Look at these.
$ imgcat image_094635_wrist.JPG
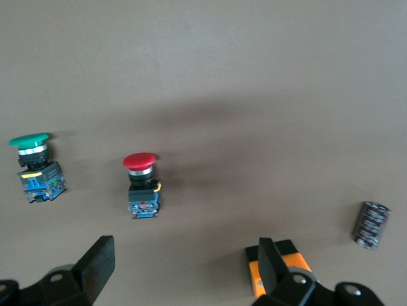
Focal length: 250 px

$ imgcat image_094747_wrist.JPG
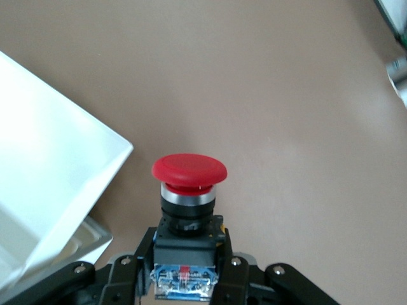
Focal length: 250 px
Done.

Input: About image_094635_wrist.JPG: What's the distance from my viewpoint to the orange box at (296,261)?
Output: 13 in
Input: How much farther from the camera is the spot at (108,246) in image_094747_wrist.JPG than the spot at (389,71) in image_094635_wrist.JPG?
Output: 6 in
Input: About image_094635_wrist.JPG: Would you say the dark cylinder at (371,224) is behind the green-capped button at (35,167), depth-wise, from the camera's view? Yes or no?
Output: yes
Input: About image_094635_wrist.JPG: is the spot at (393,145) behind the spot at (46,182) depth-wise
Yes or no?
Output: yes
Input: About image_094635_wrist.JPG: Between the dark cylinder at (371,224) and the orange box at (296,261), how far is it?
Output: 5 in
